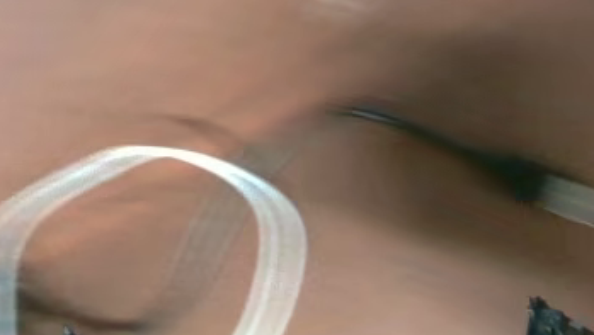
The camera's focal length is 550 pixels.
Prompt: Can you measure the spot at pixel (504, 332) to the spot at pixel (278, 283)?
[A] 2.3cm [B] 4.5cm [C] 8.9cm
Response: [C]

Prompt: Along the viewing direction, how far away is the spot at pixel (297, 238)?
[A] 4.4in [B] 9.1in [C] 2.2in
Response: [B]

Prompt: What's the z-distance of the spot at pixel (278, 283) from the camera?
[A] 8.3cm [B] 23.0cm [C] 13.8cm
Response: [B]

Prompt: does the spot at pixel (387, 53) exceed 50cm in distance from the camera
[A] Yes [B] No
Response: [B]

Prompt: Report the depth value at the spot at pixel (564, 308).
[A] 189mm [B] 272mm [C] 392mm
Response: [A]

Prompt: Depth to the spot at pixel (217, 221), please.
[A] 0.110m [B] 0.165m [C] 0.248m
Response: [C]

